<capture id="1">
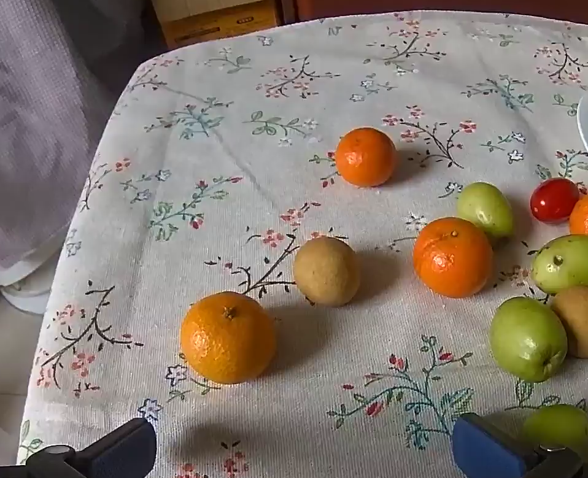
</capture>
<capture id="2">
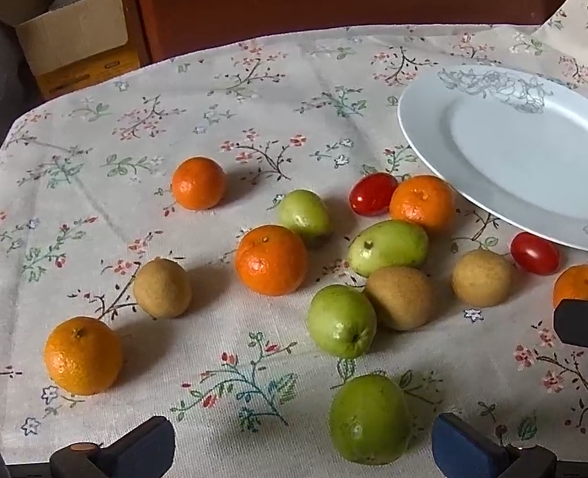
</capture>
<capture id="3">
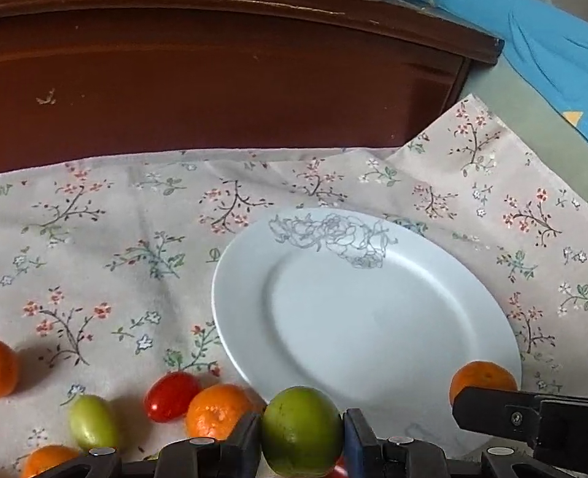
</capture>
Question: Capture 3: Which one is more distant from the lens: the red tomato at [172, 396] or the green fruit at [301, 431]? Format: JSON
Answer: {"estimate": "red tomato"}

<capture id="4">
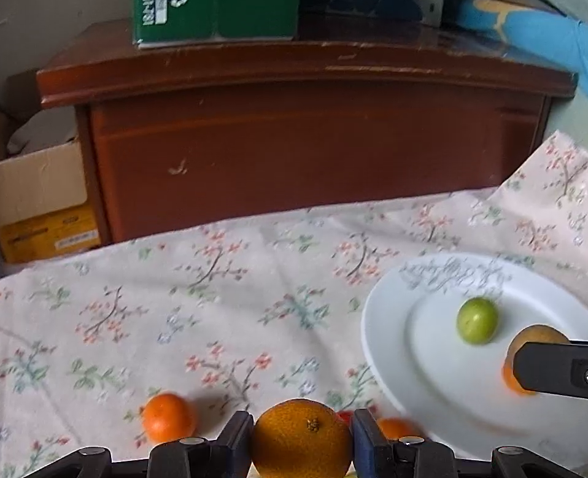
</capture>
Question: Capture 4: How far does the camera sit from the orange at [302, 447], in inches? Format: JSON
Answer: {"estimate_in": 5.0}

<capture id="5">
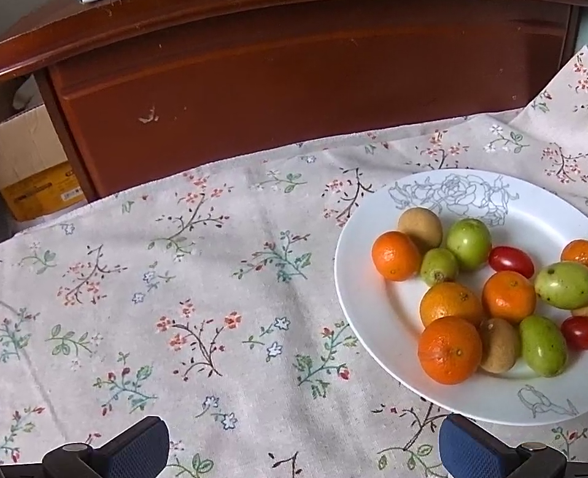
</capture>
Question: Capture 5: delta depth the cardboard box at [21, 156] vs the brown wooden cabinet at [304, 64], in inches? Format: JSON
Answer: {"estimate_in": 3.9}

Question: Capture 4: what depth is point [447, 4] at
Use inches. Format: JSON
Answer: {"estimate_in": 23.2}

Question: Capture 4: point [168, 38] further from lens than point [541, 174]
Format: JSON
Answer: {"estimate": false}

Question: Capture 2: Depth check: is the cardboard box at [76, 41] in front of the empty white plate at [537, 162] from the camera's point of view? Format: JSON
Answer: {"estimate": false}

